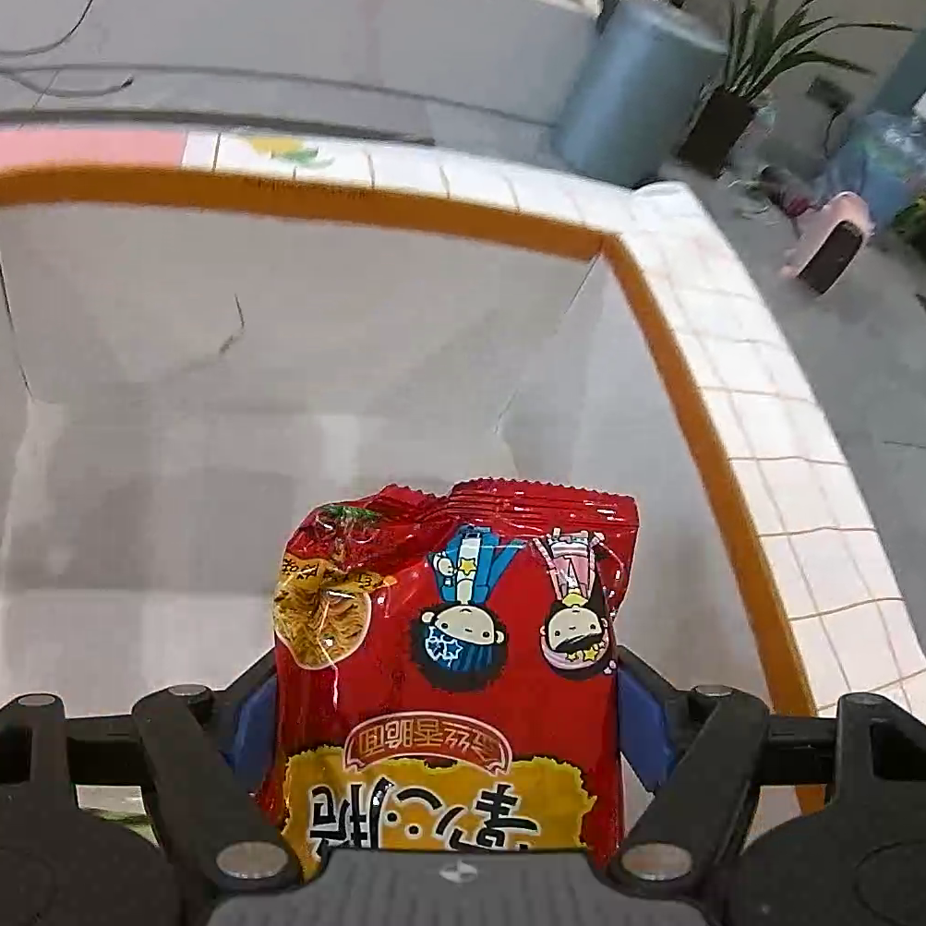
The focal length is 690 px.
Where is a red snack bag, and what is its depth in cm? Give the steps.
Position in the image: (446, 644)
Endpoints: (277, 671), (615, 688)
Size in pixels = sqrt((615 - 277)^2 + (688 - 671)^2) = 338 px
Actual size ≈ 6.0 cm
Distance from the camera = focal length * actual size / size in pixels = 690 * 6.0 / 338 = 12.2 cm
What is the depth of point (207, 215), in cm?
17.4
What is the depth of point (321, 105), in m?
1.169
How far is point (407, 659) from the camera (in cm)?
11.5
